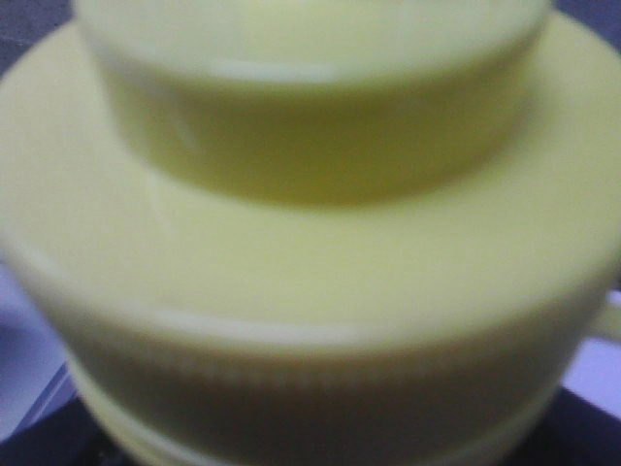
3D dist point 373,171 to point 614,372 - 30.1 centimeters
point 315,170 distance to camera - 6.4 centimeters
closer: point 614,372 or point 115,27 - point 115,27
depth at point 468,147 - 7.1 centimeters
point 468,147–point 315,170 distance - 2.4 centimeters
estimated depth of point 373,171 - 6.6 centimeters
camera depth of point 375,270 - 5.6 centimeters
